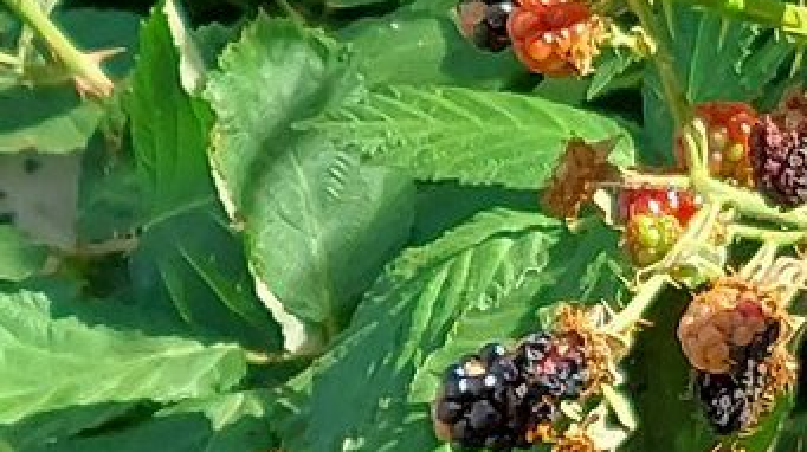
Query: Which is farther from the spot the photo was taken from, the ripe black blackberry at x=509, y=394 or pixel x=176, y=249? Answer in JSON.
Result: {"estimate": "pixel x=176, y=249"}
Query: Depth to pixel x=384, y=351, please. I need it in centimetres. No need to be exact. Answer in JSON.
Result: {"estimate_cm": 59}
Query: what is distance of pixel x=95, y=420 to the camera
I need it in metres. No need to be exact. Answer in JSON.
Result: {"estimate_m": 0.67}
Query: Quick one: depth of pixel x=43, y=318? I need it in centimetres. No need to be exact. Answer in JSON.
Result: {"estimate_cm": 67}
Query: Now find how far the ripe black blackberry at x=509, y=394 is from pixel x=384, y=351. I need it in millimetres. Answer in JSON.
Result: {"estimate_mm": 54}
